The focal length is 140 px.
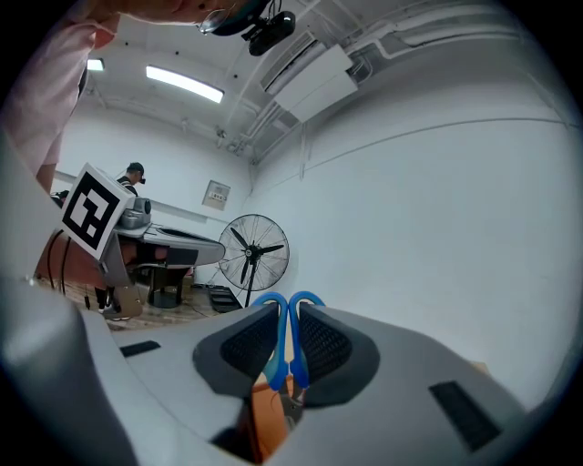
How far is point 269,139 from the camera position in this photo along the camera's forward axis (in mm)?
2248

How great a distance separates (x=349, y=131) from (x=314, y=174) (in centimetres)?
57.6

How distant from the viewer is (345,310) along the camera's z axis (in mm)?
809

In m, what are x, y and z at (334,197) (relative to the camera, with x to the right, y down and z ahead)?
(0.361, -0.317, 1.113)

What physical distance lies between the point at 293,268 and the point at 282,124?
218.2 centimetres

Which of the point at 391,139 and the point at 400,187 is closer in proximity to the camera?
the point at 400,187

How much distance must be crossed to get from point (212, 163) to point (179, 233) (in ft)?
9.696

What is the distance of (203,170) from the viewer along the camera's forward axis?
2.245 m

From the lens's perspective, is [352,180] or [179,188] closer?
[352,180]

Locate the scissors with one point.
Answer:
(286, 342)

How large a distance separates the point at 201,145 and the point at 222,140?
0.442 meters

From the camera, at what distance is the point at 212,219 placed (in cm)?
243.0

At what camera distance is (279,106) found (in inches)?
59.47

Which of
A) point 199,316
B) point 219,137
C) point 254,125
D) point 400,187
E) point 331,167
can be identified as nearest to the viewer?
point 400,187

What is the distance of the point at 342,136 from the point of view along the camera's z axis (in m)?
1.195

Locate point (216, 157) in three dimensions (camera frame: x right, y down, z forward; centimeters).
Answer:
(-152.6, -159.0, 236.7)

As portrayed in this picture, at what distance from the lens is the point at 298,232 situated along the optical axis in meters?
1.372

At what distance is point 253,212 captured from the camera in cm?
238.9
